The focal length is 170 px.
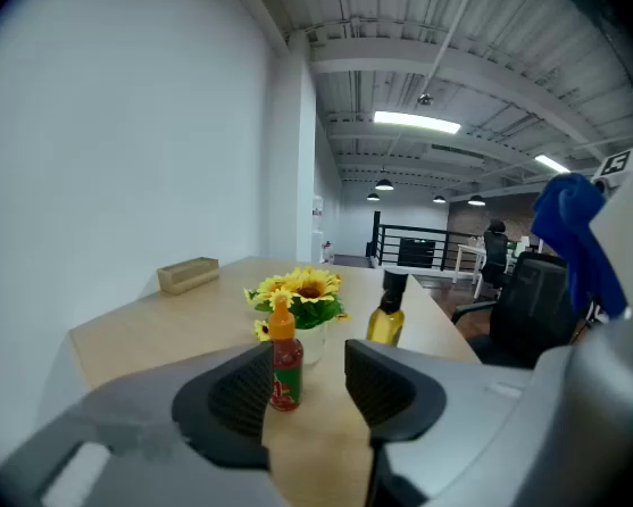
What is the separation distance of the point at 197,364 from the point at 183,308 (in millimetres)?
473

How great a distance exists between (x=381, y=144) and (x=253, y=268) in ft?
12.95

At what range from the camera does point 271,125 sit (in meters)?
1.15

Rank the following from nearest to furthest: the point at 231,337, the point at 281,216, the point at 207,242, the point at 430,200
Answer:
the point at 231,337 → the point at 207,242 → the point at 281,216 → the point at 430,200

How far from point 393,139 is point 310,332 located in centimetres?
384.8

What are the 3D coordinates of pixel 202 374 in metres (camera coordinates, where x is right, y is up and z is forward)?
(-0.047, -0.052, 0.055)

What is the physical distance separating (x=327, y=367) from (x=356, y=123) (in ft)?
12.38

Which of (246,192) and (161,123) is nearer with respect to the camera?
(161,123)

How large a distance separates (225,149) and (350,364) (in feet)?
3.52

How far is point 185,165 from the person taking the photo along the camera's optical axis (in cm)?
56.2

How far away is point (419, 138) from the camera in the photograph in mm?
2698

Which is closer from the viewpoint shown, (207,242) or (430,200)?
(207,242)

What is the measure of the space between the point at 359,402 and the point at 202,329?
1.296ft

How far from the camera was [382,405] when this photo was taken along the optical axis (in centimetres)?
6.6

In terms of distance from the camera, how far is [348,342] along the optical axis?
0.10 metres

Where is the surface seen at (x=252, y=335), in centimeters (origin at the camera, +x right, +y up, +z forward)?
(-14.1, -18.7, 34.9)

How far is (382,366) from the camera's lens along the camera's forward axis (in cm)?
7.0

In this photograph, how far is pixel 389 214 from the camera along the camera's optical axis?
183.93 inches

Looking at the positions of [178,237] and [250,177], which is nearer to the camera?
[178,237]

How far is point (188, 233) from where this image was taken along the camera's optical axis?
0.63 m

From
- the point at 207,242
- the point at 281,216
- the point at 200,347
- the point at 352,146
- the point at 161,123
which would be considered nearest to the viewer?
the point at 200,347

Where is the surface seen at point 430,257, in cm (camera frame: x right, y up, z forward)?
(246.1, -8.6, 341.0)

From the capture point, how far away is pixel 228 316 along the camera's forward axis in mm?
403
